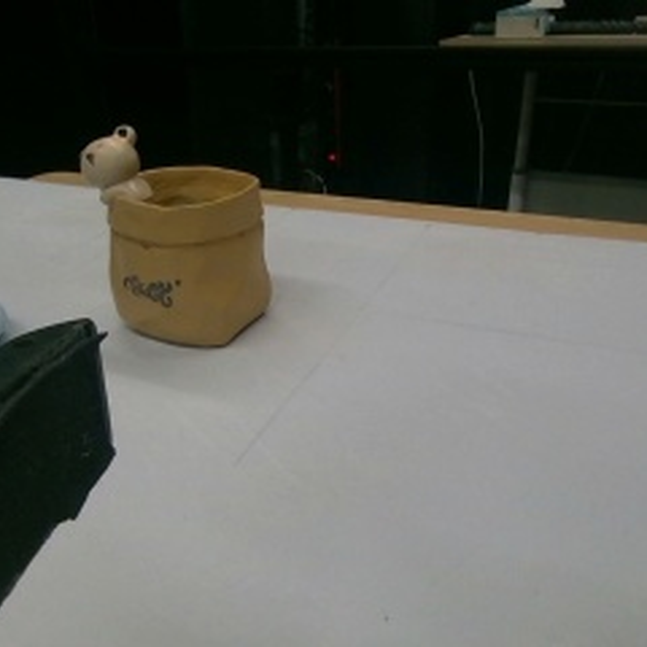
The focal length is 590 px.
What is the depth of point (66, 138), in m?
1.500
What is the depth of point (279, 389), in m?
0.271
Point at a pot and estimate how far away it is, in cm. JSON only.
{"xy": [192, 257], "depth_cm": 27.9}
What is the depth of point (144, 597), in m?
0.179
